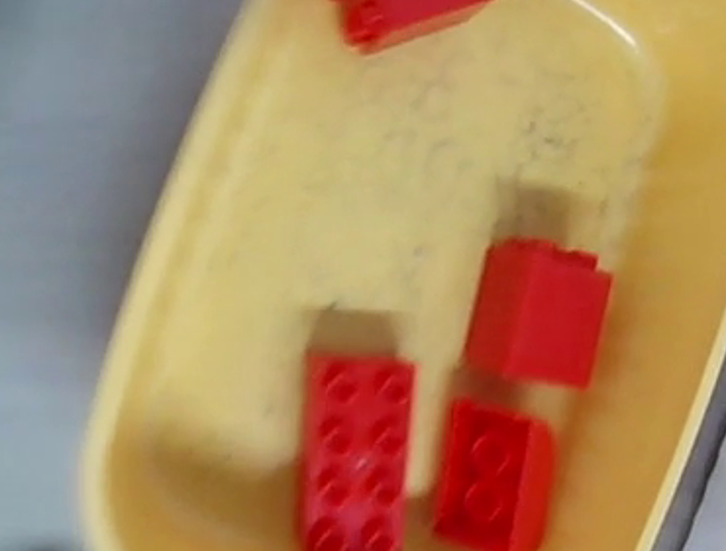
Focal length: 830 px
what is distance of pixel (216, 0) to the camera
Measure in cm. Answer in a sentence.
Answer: The estimated depth of pixel (216, 0) from the camera is 25.0 cm.
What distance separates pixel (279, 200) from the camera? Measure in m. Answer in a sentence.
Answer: The depth of pixel (279, 200) is 0.256 m.
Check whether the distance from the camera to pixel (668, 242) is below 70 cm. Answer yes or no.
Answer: yes
